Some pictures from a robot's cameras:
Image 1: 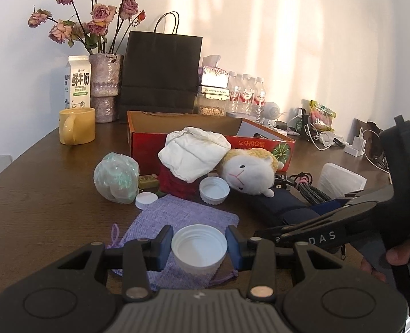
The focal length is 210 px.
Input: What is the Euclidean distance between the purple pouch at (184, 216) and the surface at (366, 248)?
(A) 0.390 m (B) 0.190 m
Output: B
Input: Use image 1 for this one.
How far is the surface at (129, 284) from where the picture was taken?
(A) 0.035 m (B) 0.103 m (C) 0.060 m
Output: C
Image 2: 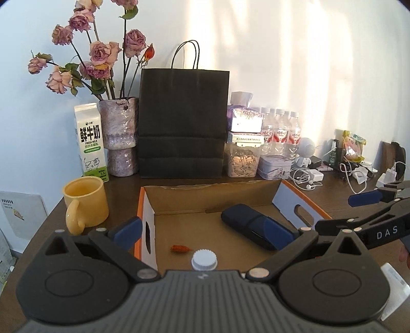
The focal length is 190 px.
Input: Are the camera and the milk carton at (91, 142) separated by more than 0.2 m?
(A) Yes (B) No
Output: A
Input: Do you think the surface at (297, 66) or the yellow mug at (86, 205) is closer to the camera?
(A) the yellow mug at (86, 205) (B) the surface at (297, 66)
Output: A
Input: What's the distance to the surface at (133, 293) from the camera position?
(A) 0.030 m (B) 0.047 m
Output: B
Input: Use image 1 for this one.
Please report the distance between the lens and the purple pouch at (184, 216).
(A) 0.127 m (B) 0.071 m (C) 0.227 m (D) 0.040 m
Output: C
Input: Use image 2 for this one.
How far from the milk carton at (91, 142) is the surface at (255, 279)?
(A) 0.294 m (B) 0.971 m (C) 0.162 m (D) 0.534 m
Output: D
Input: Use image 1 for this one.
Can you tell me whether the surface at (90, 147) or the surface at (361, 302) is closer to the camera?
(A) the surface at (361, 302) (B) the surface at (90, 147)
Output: A
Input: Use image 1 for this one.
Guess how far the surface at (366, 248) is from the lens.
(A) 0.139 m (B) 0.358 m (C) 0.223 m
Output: A
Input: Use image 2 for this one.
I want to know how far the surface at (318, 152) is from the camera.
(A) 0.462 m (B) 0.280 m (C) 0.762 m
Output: C
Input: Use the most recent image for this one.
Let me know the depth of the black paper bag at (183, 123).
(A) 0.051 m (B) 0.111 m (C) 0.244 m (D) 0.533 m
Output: D
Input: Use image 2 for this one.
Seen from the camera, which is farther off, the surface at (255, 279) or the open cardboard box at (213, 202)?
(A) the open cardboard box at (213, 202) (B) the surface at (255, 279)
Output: A
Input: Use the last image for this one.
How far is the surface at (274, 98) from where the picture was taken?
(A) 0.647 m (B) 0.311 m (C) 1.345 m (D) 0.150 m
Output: A
